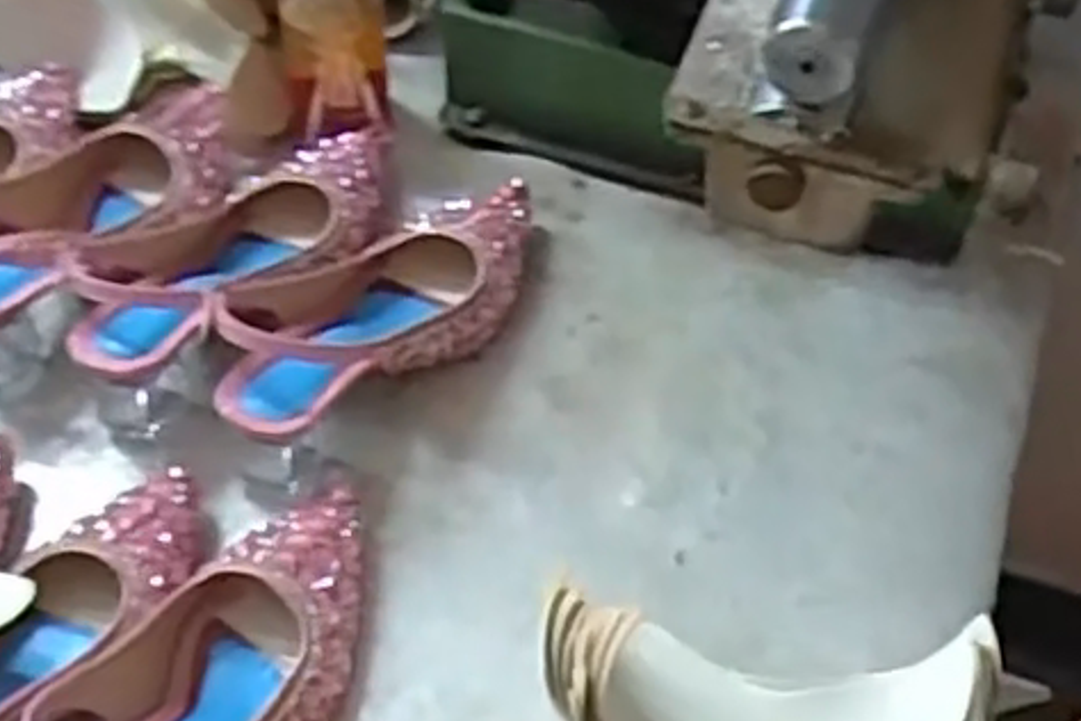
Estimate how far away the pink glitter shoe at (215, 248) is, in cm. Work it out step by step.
Edges: (66, 341), (392, 185)
Real span parallel to the image plane ≈ 19.3 cm
Span in pixels = √((392 - 66)² + (341 - 185)²) = 361 px
Focal length ≈ 1420 px
Depth = focal length · real span / span in pixels = 1420 · 19.3 / 361 = 75.9 cm
